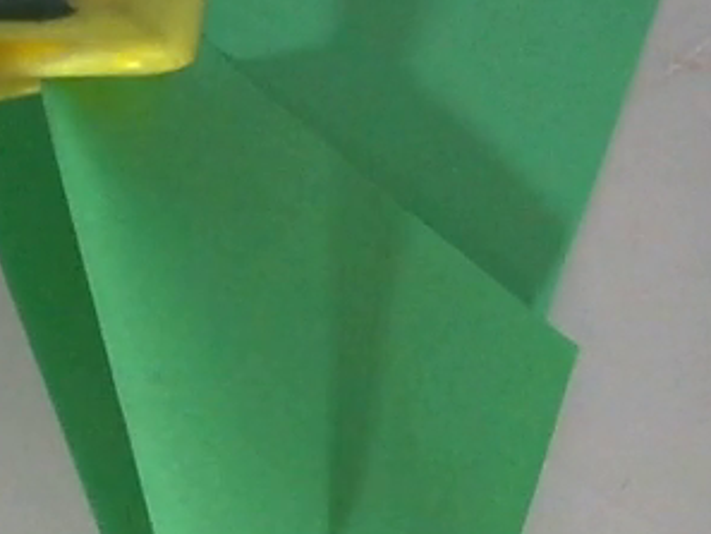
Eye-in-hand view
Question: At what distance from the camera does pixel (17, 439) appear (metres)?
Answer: 0.13 m.

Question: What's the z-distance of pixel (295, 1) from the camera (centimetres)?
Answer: 16 cm.

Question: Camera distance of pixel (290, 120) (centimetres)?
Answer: 14 cm.

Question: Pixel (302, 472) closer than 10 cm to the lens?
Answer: No.

